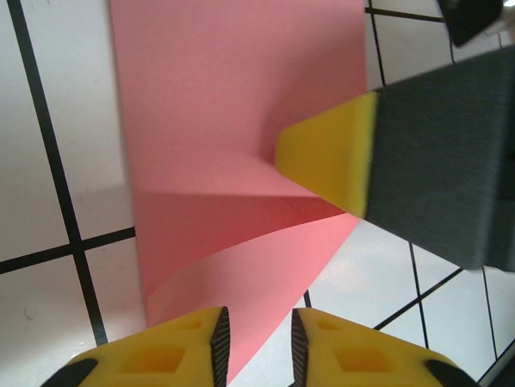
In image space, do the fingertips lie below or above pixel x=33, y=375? above
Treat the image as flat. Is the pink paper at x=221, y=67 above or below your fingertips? above
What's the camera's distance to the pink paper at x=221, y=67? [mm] 157
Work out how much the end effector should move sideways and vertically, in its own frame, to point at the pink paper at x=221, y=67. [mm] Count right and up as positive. -18, 57
